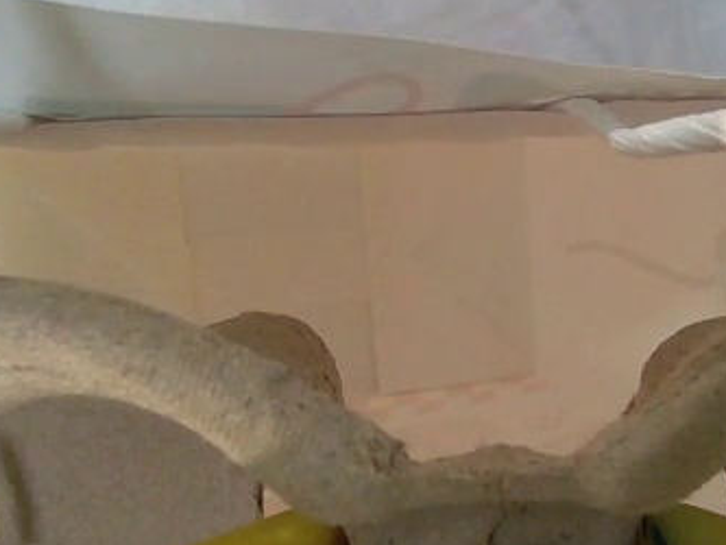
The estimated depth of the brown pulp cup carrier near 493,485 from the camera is 0.077 m.
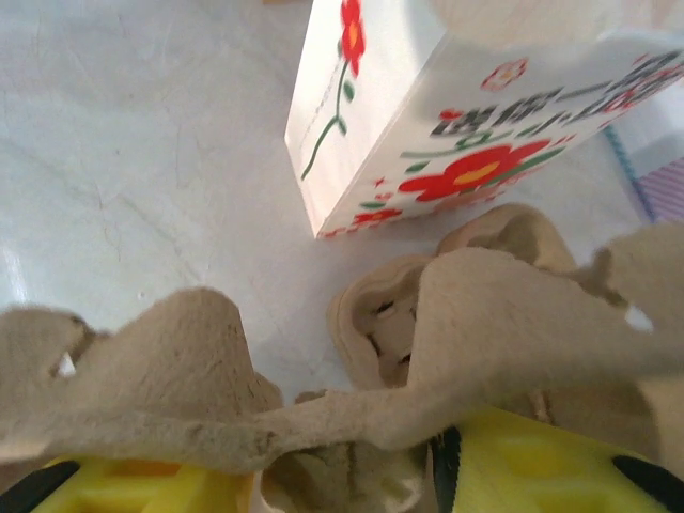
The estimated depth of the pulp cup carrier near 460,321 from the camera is 0.077 m.
